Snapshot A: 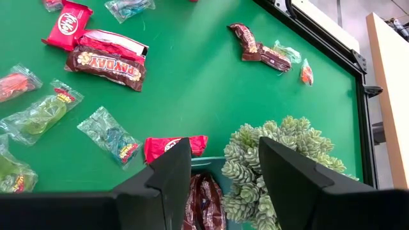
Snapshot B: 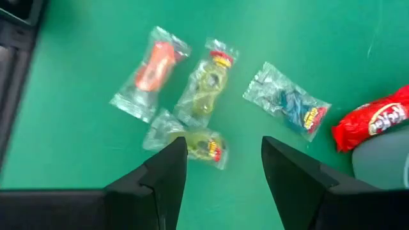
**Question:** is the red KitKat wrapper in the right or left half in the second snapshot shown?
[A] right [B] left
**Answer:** A

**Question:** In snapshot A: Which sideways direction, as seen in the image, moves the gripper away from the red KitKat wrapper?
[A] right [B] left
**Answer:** A

